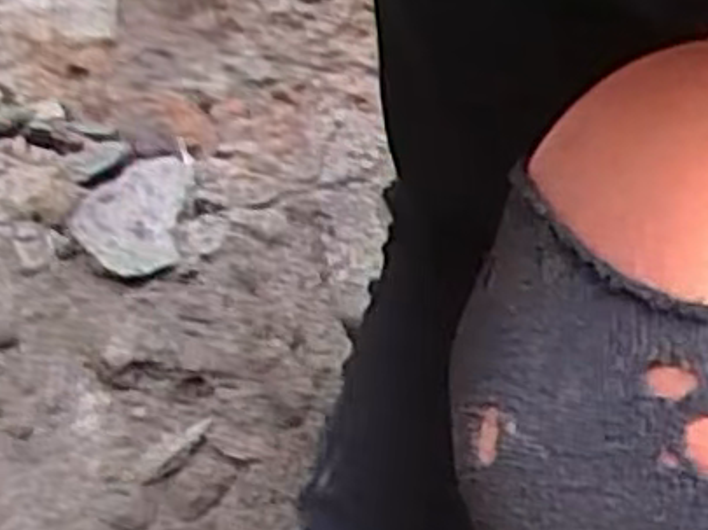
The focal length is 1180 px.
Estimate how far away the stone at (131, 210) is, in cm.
58.2
